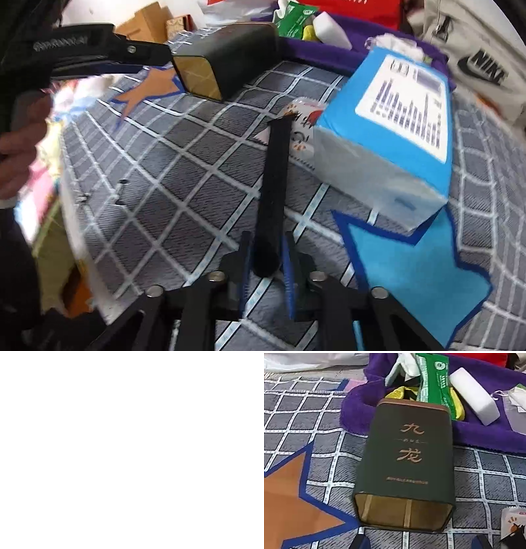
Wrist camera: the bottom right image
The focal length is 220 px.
Input: Measure longest side of the dark green tin near (406,466).
Output: 5.2 inches
Input: How wide is the dark green tin near (406,466), for grasping purposes?
Output: 3.0 inches
Input: In the actual world, the purple towel near (497,438) is how far from the green sachet near (436,383)?
Output: 4.3 inches
